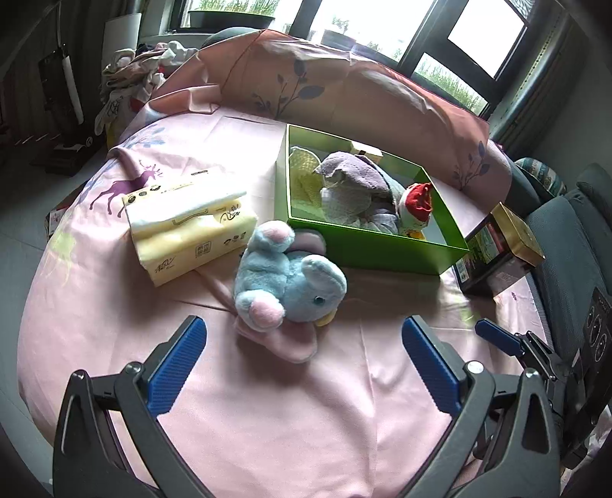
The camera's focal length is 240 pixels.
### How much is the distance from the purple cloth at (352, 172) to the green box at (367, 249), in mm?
88

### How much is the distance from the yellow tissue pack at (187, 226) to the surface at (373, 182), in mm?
220

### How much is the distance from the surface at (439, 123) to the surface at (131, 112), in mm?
814

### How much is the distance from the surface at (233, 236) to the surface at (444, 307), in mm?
306

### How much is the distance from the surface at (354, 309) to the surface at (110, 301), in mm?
262

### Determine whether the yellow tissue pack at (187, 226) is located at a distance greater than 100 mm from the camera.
Yes

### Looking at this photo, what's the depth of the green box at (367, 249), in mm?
258

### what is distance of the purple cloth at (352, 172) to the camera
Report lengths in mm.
252

